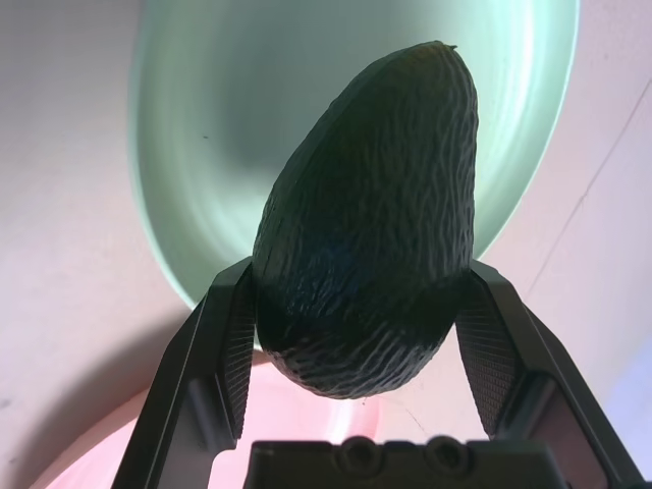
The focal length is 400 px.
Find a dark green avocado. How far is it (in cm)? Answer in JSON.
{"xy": [371, 214], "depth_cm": 8.6}
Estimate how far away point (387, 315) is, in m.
0.09
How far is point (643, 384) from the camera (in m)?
0.60
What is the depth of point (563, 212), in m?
0.29
